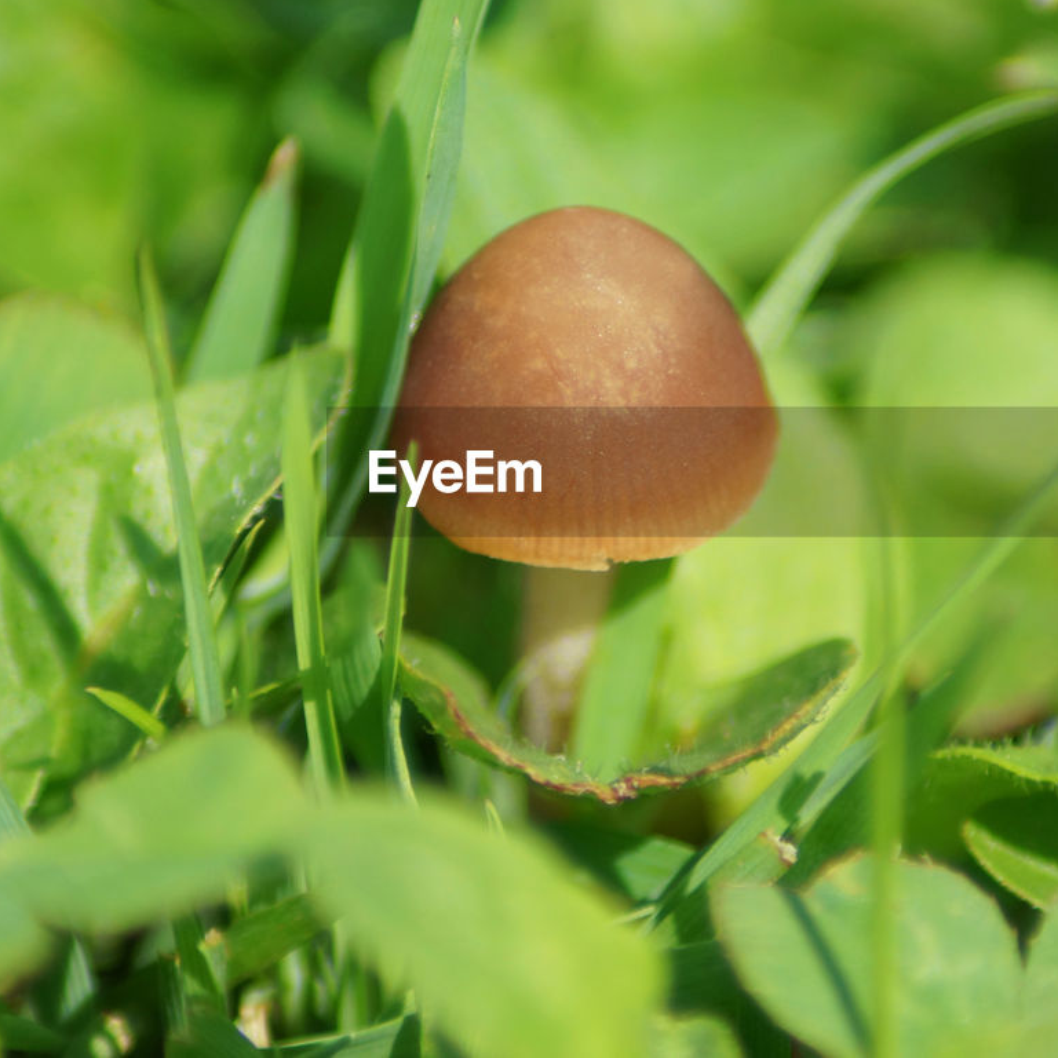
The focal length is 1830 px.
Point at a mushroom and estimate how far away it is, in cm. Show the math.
Pixel: (590, 419)
Edges: (553, 741), (595, 212)
Apparent span = √((595 - 553)² + (741 - 212)²) = 531 px
True span ≈ 2.2 cm
Depth = focal length · true span / apparent span = 1830 · 2.2 / 531 = 7.6 cm
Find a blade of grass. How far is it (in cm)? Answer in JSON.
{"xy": [885, 674], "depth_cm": 7.1}
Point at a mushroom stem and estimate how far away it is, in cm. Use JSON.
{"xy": [558, 648], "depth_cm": 8.6}
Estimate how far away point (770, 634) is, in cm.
8.9
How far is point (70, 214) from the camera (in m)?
0.11
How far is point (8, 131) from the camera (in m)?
0.11
